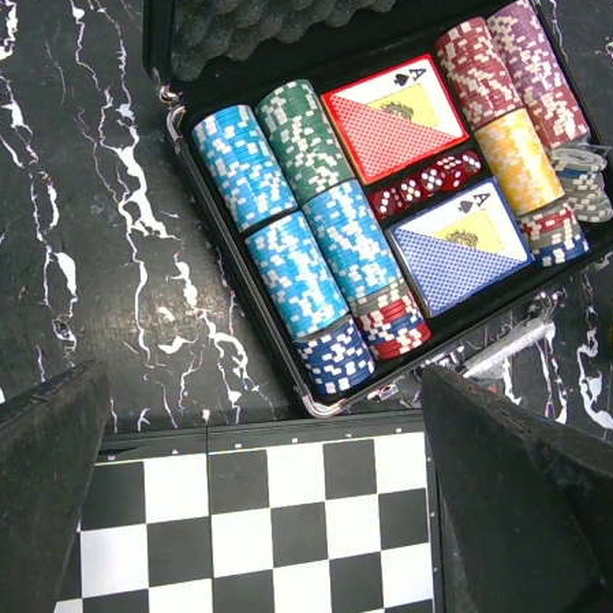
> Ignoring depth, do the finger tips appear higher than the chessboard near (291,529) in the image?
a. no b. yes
b. yes
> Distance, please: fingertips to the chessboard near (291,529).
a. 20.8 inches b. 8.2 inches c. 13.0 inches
b. 8.2 inches
